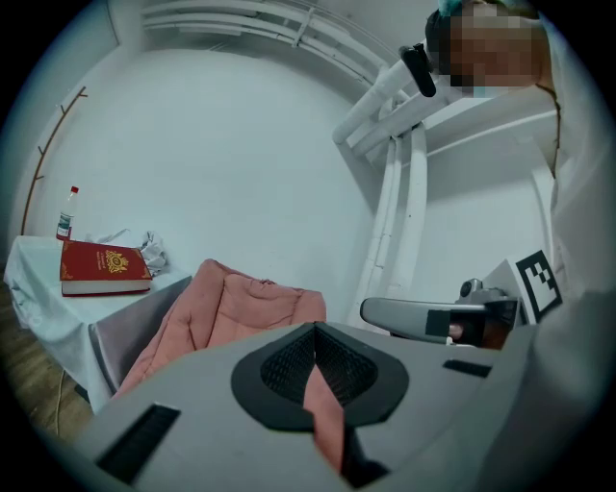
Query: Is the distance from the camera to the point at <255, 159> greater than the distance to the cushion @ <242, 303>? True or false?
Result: True
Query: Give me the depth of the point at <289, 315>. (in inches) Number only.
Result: 26.5
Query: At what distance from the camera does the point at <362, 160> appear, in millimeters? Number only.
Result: 1115
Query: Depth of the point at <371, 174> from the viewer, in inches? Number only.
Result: 45.2
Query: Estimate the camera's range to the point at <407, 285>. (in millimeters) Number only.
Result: 495
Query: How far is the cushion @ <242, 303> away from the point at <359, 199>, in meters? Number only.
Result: 1.061
